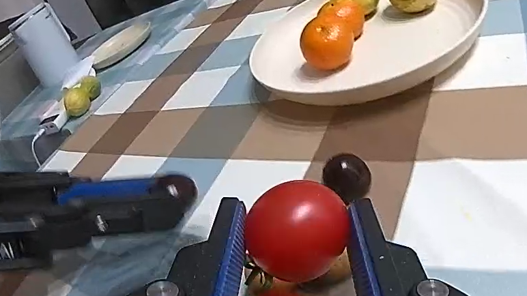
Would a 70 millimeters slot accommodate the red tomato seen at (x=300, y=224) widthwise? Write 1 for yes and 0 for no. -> 1
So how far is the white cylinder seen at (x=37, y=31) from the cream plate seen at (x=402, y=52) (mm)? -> Approx. 1094 millimeters
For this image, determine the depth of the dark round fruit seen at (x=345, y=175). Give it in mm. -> Approx. 210 millimeters
